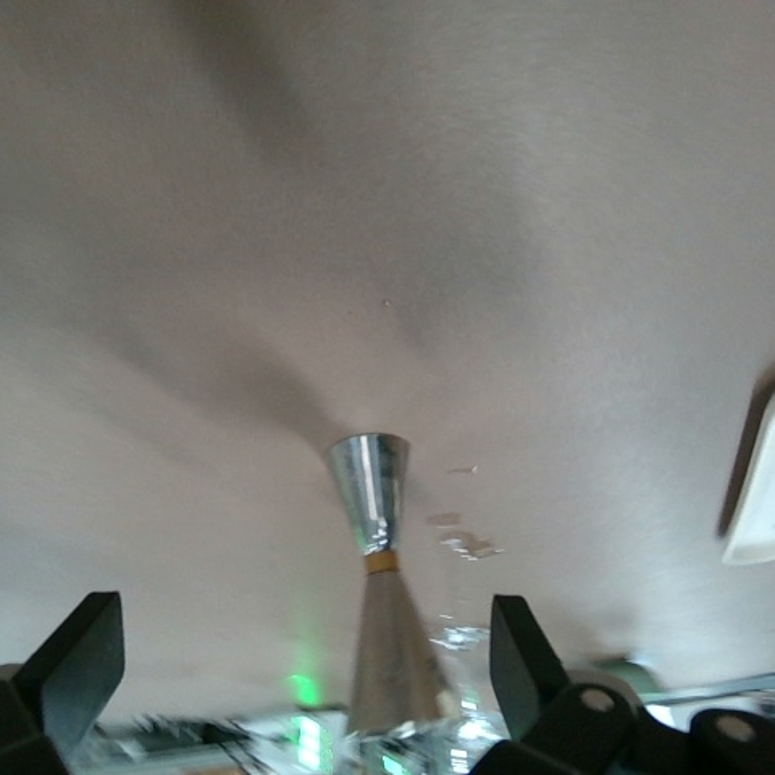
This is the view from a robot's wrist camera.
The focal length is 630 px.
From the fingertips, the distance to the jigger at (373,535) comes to 11 cm.
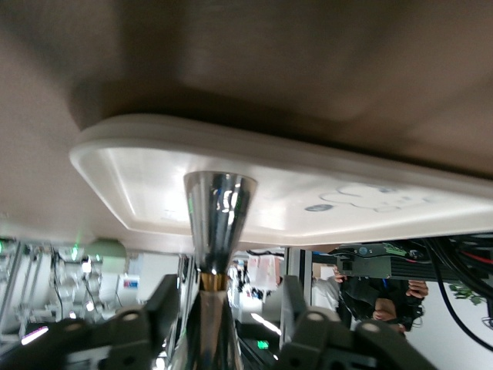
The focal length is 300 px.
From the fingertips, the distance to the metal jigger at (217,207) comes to 6 cm.
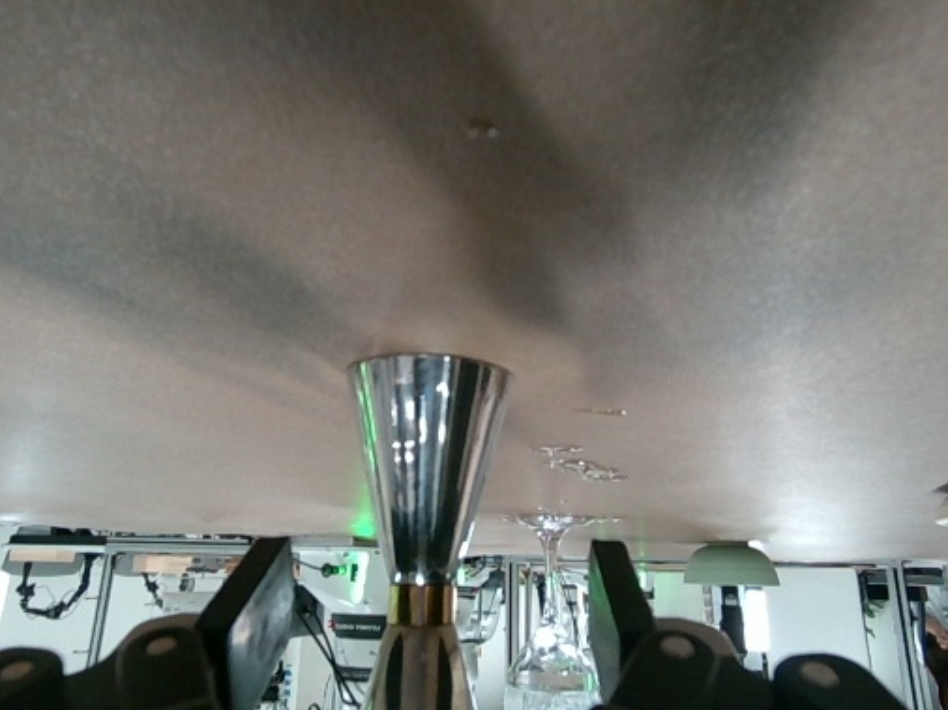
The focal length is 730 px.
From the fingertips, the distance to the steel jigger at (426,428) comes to 4 cm.
